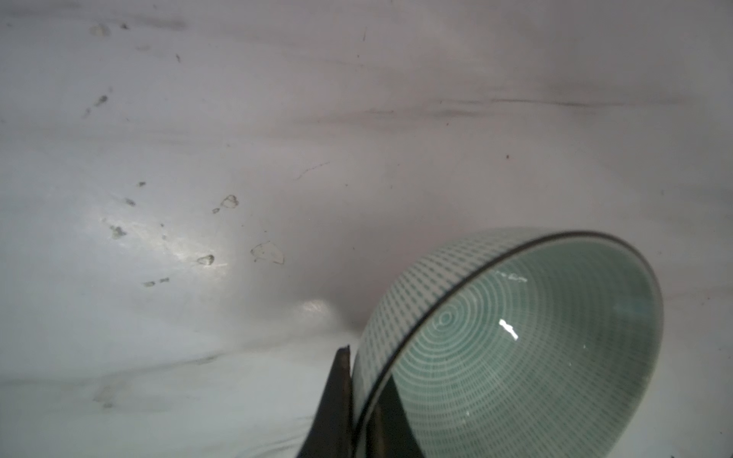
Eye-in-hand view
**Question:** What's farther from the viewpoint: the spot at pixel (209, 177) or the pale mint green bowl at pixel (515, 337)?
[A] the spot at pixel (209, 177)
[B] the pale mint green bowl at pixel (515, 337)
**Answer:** B

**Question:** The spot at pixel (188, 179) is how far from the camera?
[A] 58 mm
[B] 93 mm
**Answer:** B

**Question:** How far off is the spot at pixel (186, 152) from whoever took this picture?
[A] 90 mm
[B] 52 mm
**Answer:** A

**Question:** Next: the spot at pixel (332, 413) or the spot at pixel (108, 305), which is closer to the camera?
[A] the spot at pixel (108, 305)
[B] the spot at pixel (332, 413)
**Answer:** B

